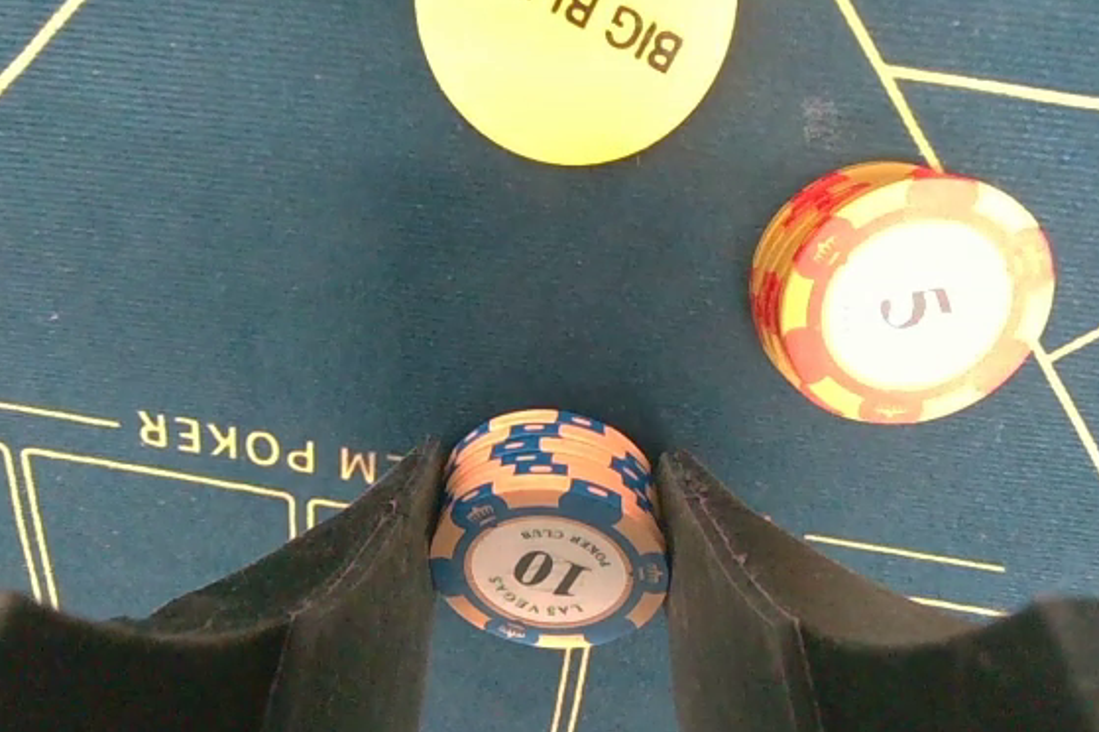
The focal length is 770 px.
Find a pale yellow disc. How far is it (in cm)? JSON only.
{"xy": [578, 0], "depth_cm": 11.3}
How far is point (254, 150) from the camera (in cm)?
13.1
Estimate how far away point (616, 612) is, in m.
0.134
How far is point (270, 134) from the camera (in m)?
0.130
